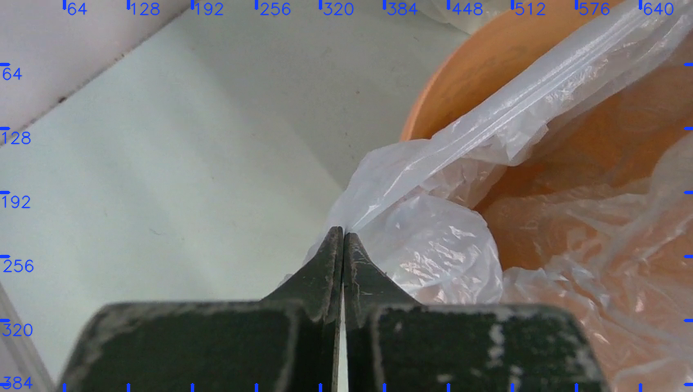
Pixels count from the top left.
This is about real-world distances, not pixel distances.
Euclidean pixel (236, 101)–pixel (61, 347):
15.1 inches
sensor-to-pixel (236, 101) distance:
18.2 inches
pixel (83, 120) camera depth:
18.8 inches
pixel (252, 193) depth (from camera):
17.6 inches
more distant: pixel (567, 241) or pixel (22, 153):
pixel (22, 153)
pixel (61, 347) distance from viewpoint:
17.4 inches
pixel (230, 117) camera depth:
18.2 inches
